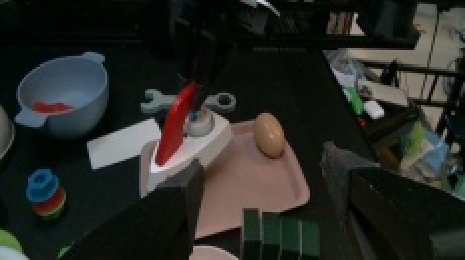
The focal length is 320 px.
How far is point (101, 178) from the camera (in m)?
0.425
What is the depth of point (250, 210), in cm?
36.8
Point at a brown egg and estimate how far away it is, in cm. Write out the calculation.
Pixel: (268, 136)
Opposite edges: (254, 136), (282, 136)
Span in the image = 282 - 254 = 28 px
Physical span ≈ 4.2 cm
Distance from the camera = focal length × physical span / span in the image = 320 × 4.2 / 28 = 48.0 cm
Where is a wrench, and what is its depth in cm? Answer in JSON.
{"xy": [222, 103], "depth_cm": 55.3}
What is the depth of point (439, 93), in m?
1.787
